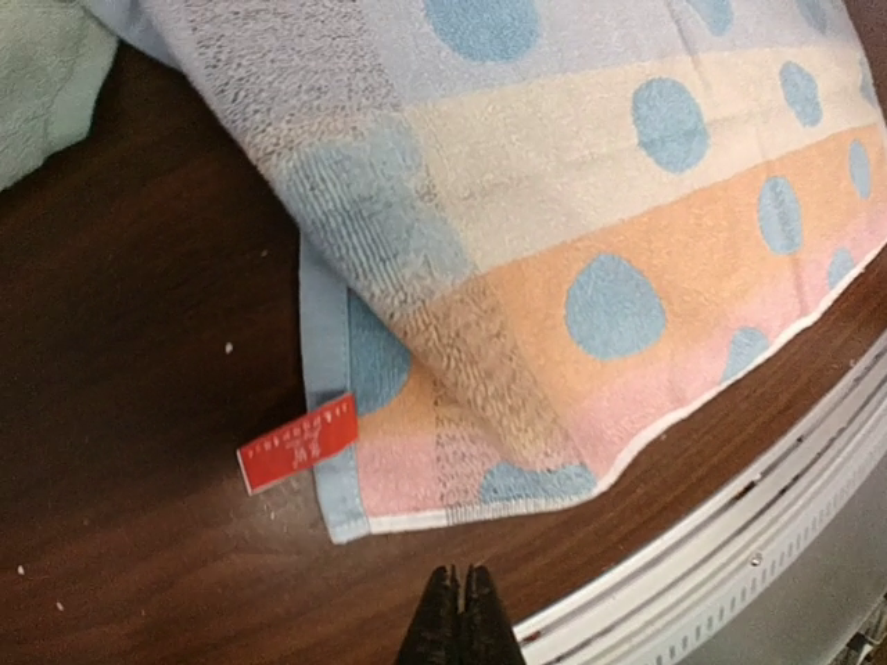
The red tag: which way does the spotted towel at (571, 211) have to move to get there, right or left?
A) right
B) left
B) left
Which way, up or down in the image, would the red tag have to slide to end up at the spotted towel at (571, 211)?
A) down
B) up
B) up
Is the red tag too wide to go between the gripper's fingers at their full opening of 3 cm?
A) Yes
B) No
B) No
